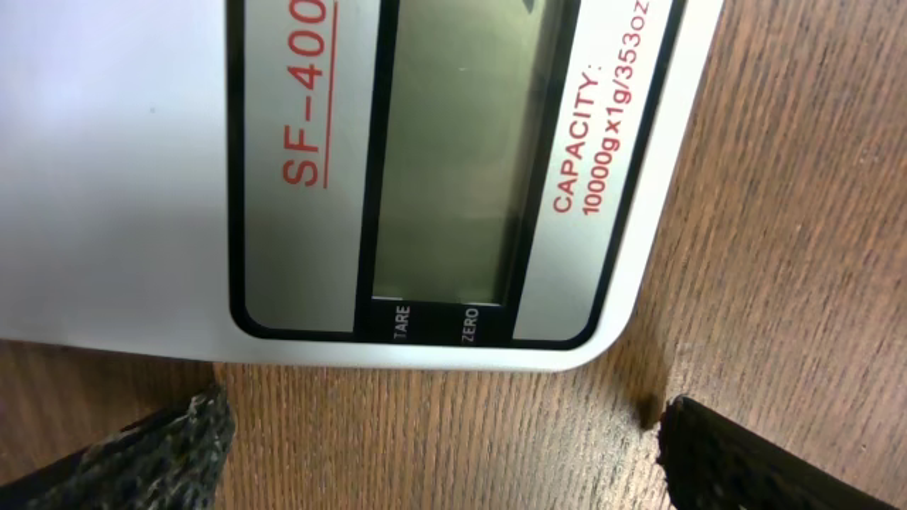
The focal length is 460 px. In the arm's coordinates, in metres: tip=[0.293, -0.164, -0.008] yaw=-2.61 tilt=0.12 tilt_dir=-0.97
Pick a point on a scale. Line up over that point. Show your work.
Scale: at (332, 182)
Where the gripper would land: (450, 408)
Offset right in the image ~ -0.016 m
Offset up in the image ~ 0.052 m
Image right, in the arm's axes = (cos(yaw), sin(yaw)) = (cos(-2.61), sin(-2.61)) = (-0.862, -0.507)
Image up, in the arm's axes = (-sin(yaw), cos(yaw)) = (0.507, -0.862)
Move = offset right * image right + offset up * image up = -0.016 * (-0.862, -0.507) + 0.052 * (0.507, -0.862) = (0.040, -0.037) m
Target = tip + move = (0.293, -0.164) + (0.040, -0.037) = (0.333, -0.201) m
Length of the move = sqrt(0.040**2 + (-0.037)**2) = 0.054 m
Lined up before moving (within 0.02 m)? 0.054 >= 0.02, so no
